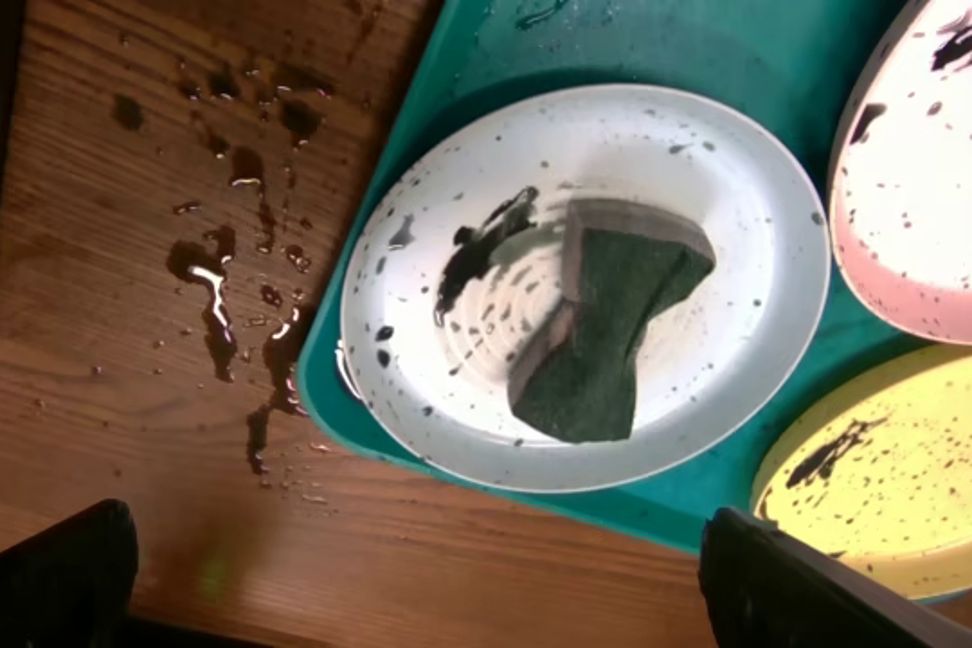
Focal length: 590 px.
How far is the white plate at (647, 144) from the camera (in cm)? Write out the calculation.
True size ~ 18.3 cm
Opposite edges: (351, 366), (821, 210)
Size in the image = sqrt((821 - 351)**2 + (366 - 210)**2) = 495 px
Depth = focal length * true size / size in the image = 590 * 18.3 / 495 = 21.8 cm
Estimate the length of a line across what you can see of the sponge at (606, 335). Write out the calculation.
True size ~ 9.6 cm
Opposite edges: (570, 441), (651, 208)
Size in the image = sqrt((651 - 570)**2 + (441 - 208)**2) = 247 px
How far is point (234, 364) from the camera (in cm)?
26.7
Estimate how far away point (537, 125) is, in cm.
20.4
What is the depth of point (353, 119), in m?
0.207
